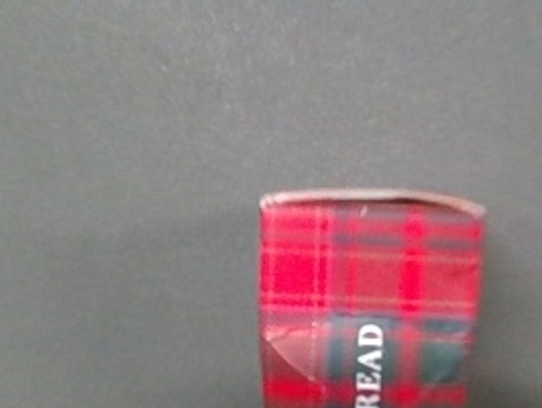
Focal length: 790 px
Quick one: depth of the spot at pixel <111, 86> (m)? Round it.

Roughly 0.25 metres.

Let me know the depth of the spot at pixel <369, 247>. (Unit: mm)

The depth is 154 millimetres.

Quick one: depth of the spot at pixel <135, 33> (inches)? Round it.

It's 10 inches away.

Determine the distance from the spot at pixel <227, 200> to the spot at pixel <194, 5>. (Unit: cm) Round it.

Roughly 6 centimetres.

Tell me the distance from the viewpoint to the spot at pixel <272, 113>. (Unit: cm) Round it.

Around 25 centimetres.

